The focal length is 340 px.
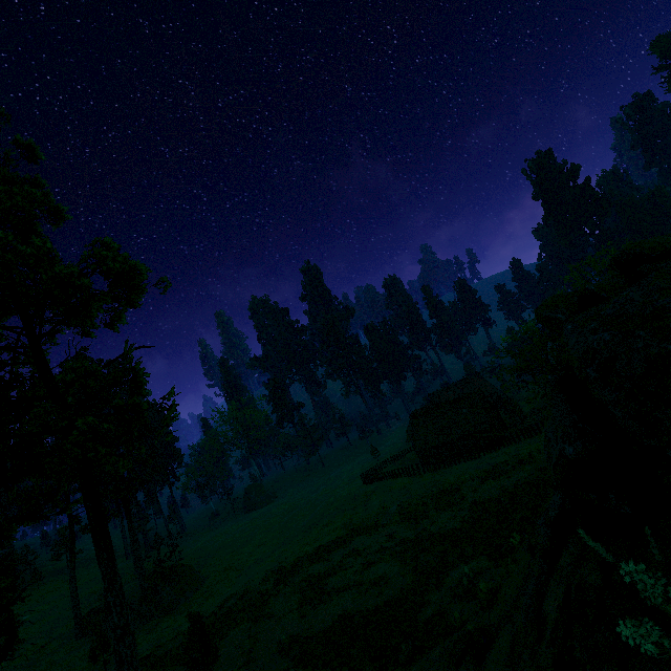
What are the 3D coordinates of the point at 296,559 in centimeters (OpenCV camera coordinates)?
(-384, 2185, 3275)

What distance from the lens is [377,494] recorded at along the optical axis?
3919 centimetres

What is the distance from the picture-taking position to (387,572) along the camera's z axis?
2142cm

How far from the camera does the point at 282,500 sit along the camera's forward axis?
69.6 meters

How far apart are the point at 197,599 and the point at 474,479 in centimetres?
3129

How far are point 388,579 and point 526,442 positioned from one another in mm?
24838

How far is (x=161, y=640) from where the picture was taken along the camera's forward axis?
28812mm

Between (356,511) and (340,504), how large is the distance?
4.38m

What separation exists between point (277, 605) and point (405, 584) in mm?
12107

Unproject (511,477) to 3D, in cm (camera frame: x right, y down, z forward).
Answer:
(1551, 1254, 2962)

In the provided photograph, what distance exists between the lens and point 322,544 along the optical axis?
34.0 metres

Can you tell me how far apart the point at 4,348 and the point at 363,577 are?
77.9 feet

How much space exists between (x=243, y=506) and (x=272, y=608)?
177 ft

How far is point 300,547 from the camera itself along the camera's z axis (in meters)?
36.2

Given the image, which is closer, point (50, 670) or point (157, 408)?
point (50, 670)

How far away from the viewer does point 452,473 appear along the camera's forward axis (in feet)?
123

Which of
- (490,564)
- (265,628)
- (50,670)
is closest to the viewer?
(490,564)

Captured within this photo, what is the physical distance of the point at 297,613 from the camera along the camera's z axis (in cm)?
2177

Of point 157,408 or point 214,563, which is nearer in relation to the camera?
point 214,563

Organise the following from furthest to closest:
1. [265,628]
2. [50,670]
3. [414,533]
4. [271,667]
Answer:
[50,670] > [414,533] > [265,628] > [271,667]

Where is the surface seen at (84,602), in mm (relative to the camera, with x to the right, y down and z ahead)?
(-36603, 38896, 48906)

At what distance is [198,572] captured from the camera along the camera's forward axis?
40.0 meters

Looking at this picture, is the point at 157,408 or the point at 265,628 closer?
the point at 265,628
